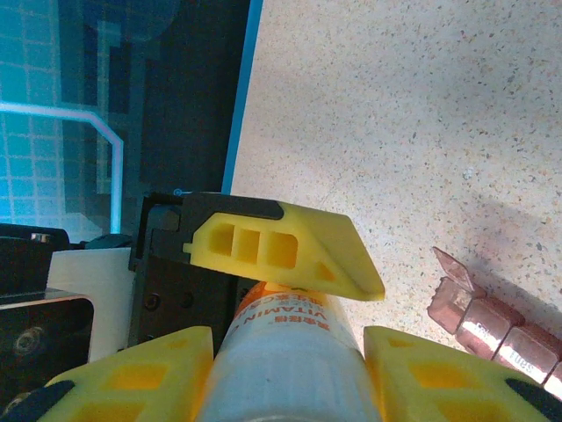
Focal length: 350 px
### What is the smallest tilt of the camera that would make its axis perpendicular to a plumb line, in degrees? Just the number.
30

